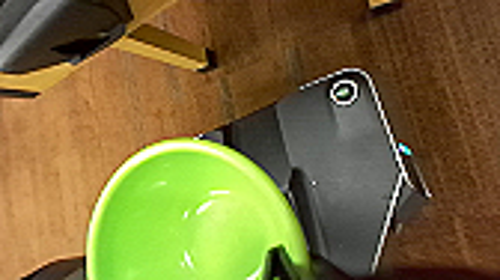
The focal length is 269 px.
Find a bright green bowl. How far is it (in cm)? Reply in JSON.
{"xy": [195, 225], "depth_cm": 16.7}
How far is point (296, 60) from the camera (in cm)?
93.4
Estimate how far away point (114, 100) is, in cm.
155.9
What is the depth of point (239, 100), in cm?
106.8
